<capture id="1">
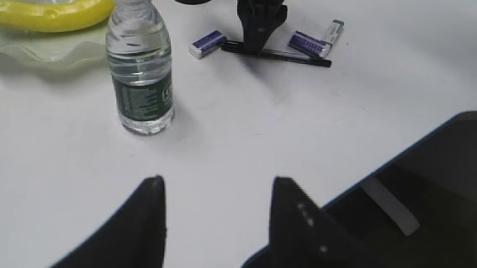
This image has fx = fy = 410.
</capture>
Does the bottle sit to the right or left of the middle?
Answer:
left
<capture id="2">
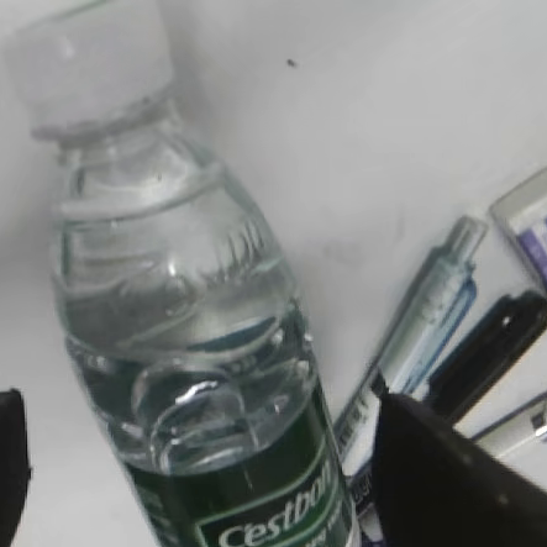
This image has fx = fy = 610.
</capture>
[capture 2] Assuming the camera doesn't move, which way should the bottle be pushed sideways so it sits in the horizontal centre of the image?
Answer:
right
